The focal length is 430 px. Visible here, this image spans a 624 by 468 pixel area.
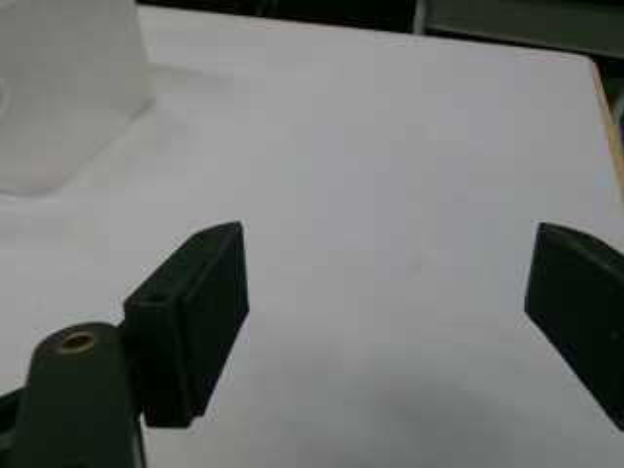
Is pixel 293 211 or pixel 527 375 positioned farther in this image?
pixel 293 211

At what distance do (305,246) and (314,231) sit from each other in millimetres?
11

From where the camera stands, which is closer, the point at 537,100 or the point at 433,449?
the point at 433,449

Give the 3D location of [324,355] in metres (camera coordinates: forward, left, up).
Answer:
(0.167, -0.005, -0.048)

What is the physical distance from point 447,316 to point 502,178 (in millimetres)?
106

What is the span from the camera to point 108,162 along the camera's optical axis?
0.268m

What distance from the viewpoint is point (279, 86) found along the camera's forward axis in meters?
0.329

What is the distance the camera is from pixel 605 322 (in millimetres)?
72

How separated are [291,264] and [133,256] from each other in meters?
0.077

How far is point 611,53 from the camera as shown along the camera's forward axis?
4.521ft

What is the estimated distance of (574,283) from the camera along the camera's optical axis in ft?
0.264

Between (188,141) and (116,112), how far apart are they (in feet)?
0.163

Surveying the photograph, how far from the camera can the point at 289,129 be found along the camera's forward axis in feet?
0.931

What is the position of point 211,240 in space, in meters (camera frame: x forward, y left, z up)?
(0.093, 0.021, -0.001)

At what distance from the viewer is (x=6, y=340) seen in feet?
0.602

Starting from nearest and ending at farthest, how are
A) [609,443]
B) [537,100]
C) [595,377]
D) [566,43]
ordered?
1. [595,377]
2. [609,443]
3. [537,100]
4. [566,43]

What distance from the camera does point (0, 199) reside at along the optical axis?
24.8 centimetres

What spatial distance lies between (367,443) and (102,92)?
0.246 meters

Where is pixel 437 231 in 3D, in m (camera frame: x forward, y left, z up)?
(0.211, -0.064, 0.001)

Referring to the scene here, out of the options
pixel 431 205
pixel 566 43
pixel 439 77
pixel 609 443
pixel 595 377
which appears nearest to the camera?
pixel 595 377

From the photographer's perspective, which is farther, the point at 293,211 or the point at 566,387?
the point at 293,211

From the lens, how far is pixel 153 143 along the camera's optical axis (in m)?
0.282

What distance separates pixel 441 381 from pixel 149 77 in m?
0.279
